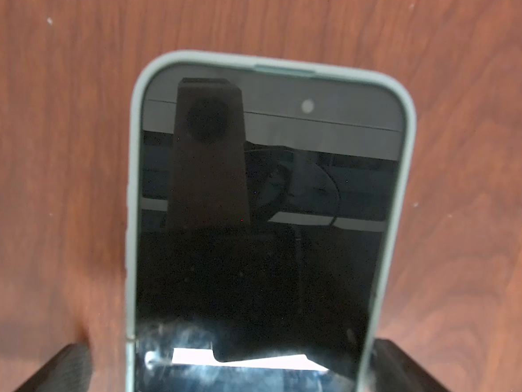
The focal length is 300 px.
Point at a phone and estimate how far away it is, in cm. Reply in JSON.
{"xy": [271, 146], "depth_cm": 8.5}
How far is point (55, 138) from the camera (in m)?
0.086
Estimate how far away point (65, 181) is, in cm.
8.8
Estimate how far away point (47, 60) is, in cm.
8.2
